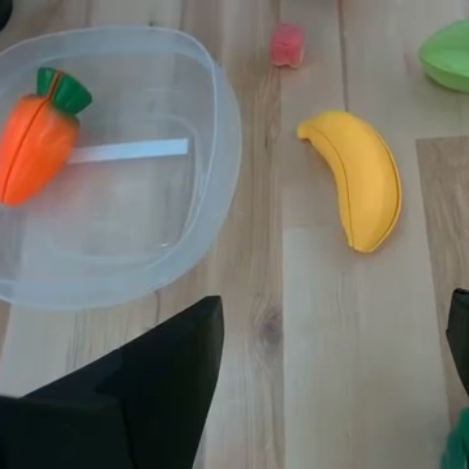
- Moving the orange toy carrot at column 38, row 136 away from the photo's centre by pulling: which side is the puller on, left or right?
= left
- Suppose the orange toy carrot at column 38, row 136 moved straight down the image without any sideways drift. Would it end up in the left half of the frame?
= yes
